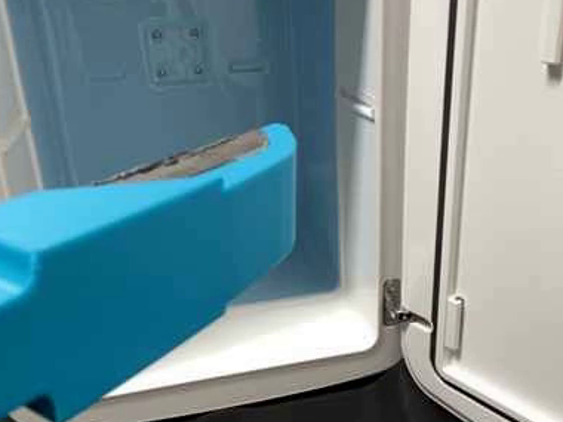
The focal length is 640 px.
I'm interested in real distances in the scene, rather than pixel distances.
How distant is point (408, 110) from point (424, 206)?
0.057 meters

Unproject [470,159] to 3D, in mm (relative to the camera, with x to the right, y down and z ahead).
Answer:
(103, -28, 349)

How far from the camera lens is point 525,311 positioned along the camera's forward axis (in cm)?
34.5

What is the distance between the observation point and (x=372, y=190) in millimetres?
410

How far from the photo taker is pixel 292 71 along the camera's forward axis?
55.1 centimetres

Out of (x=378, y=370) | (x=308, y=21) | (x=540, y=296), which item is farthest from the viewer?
(x=308, y=21)

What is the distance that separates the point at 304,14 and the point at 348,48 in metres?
0.109

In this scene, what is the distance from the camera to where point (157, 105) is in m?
0.553

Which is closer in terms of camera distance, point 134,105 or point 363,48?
point 363,48

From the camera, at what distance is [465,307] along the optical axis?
378 mm

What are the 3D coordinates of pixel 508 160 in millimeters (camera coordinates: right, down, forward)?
(117, -26, 329)

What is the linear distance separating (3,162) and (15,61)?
0.078 meters

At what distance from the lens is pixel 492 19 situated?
317 mm

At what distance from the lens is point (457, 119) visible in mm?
346

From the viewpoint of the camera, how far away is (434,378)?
0.408 meters

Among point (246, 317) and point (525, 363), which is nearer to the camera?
point (525, 363)

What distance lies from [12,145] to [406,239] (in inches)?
9.34

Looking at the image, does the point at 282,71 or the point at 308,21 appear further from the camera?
the point at 282,71

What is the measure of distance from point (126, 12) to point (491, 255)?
345mm

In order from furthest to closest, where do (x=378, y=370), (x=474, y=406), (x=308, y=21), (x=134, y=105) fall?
1. (x=134, y=105)
2. (x=308, y=21)
3. (x=378, y=370)
4. (x=474, y=406)

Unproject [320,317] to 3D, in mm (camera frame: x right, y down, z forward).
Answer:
(29, 80, 477)

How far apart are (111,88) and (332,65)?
193 mm

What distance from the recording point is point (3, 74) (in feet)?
1.240
